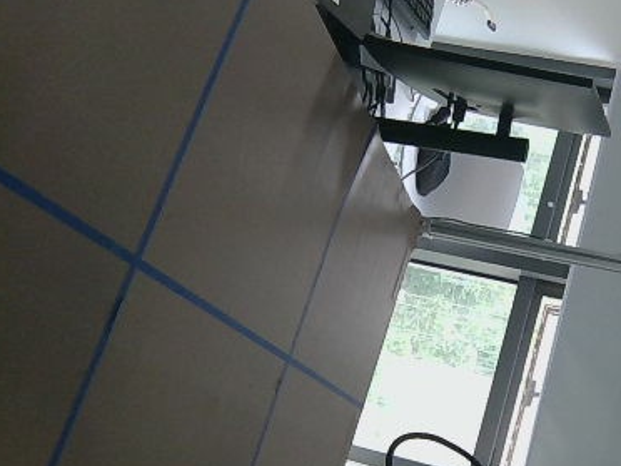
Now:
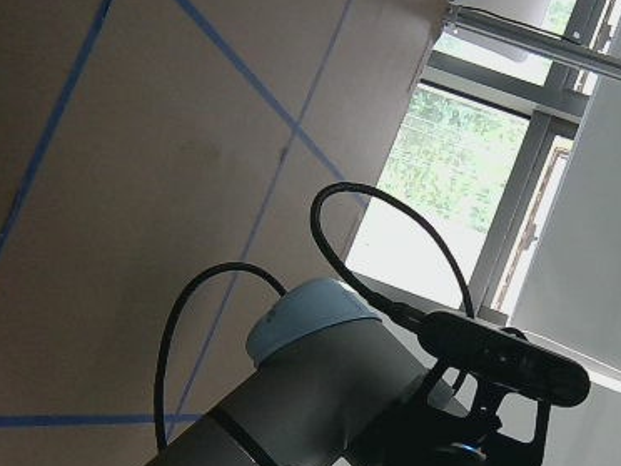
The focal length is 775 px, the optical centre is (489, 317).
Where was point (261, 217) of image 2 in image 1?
[262, 444]
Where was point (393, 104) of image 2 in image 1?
[378, 312]
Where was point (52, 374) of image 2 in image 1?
out of view
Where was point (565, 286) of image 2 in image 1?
[568, 442]
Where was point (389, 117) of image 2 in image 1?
[377, 324]
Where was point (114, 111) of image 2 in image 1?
[125, 393]
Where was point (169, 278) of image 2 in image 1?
out of view
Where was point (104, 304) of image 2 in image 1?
out of view
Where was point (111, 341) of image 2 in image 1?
out of view
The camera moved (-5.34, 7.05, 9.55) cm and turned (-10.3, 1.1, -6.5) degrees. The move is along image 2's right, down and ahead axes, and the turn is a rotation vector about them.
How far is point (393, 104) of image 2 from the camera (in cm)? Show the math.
In image 1: (378, 312)
Lens distortion: small
Corrected for the turn = (378, 312) rotated by (10.3, -1.1, 6.5) degrees = (370, 157)
Shift in y = 157 − 104 = 53 px
Pixels from centre = 157 − 317 = -160 px
Depth = (focal length × move down − pixels from centre × move ahead) ÷ shift = (775 × 7.05 − (-160) × 9.55) ÷ 53 = (5463.75 − (-1528)) ÷ 53 = 6991.75 ÷ 53 = 131.9 cm
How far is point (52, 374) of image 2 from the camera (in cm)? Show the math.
In image 1: out of view, so can't triangulate
Depth ≈ 70.5 cm
